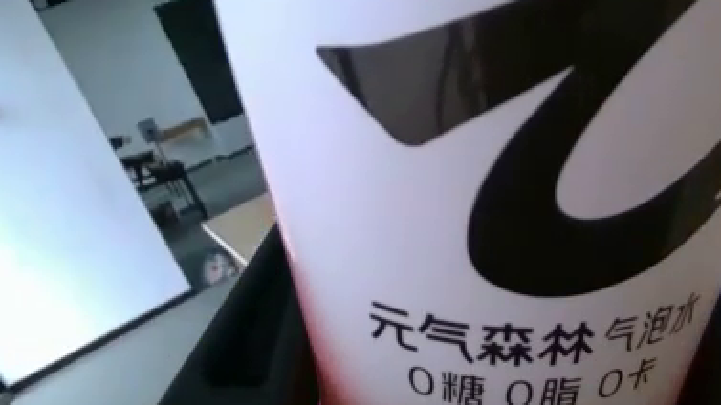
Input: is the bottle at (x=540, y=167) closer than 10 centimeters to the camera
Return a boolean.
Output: True
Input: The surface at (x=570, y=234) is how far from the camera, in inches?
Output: 2.4 inches.
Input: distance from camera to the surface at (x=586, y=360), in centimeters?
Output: 6.9 centimeters.
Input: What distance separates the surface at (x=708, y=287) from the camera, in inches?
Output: 2.7 inches.
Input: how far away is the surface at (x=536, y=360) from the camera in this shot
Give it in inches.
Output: 2.7 inches.
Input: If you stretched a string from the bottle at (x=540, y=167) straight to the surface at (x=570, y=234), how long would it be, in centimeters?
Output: 0.8 centimeters.
